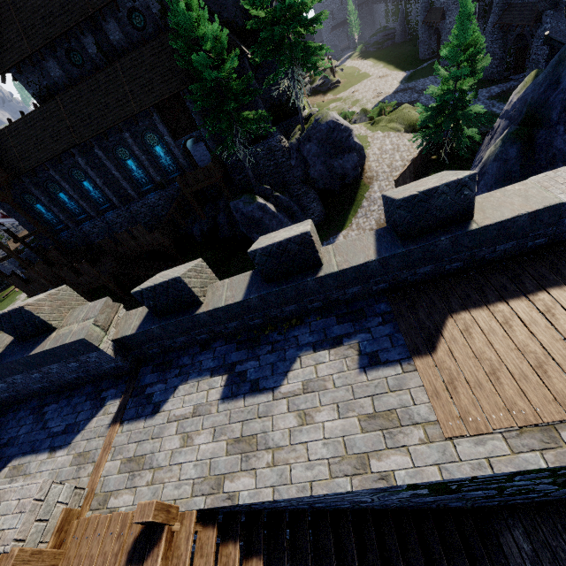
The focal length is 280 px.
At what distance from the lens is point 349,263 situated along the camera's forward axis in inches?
231

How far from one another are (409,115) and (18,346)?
34053 millimetres

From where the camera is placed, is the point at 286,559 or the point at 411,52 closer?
the point at 286,559

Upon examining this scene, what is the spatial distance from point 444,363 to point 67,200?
33.6 m

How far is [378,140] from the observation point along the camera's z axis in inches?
1111

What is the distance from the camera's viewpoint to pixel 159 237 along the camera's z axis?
997 inches

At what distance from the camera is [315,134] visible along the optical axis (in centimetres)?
2123

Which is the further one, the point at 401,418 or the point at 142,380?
the point at 142,380

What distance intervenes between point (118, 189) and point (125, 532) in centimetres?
2827

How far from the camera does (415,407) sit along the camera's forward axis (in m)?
4.57

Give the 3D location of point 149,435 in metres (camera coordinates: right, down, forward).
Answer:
(-2.89, 3.30, 6.11)

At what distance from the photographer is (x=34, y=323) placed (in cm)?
716

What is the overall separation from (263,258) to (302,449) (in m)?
3.59

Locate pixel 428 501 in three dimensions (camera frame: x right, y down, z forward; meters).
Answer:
(2.54, 3.82, 4.93)

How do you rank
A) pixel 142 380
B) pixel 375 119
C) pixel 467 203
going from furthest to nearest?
pixel 375 119 → pixel 142 380 → pixel 467 203

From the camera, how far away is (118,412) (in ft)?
22.5

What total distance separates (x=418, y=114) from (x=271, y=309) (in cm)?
3062

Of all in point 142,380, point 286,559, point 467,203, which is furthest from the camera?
point 142,380

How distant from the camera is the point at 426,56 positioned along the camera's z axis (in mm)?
47094

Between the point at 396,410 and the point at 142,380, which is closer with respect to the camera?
the point at 396,410

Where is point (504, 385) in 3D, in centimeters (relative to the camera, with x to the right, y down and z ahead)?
(336, 155, 429)

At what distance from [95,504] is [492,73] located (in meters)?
48.5

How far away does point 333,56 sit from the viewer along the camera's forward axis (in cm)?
7256
